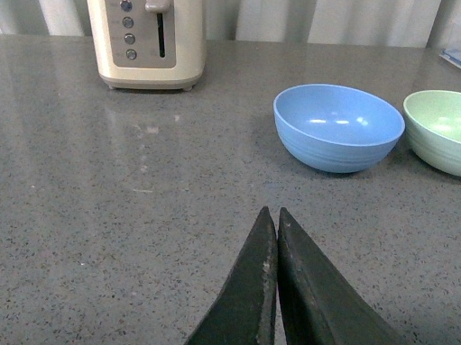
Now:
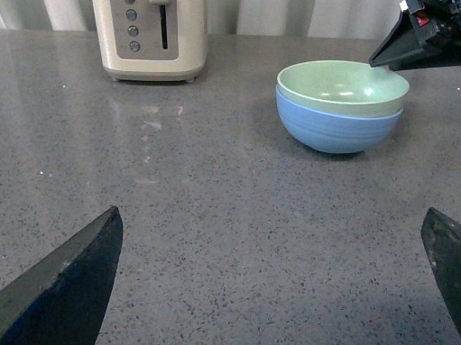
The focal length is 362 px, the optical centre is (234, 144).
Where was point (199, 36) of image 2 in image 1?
[197, 44]
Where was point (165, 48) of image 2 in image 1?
[162, 56]
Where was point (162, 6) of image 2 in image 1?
[160, 14]
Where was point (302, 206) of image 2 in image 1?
[302, 224]
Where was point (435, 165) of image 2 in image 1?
[438, 179]
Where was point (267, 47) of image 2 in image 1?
[266, 53]
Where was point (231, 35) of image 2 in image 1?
[230, 41]
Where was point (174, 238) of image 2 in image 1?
[169, 258]
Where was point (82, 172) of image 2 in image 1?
[75, 186]
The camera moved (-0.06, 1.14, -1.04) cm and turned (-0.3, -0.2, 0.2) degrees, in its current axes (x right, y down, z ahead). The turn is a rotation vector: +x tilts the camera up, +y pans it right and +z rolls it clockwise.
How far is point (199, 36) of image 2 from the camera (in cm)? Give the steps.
Same point in image 1: (197, 44)
Lens distortion: small
Corrected for the turn = (197, 44) rotated by (0.3, 0.2, -0.2) degrees = (198, 42)
Parallax in y = 42 − 36 = 6 px, too small to triangulate
Depth ≈ 49.8 cm
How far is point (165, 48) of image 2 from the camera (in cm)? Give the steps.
Same point in image 1: (162, 56)
Lens distortion: small
Corrected for the turn = (162, 56) rotated by (0.3, 0.2, -0.2) degrees = (163, 54)
Parallax in y = 54 − 48 = 6 px, too small to triangulate
Depth ≈ 48.3 cm
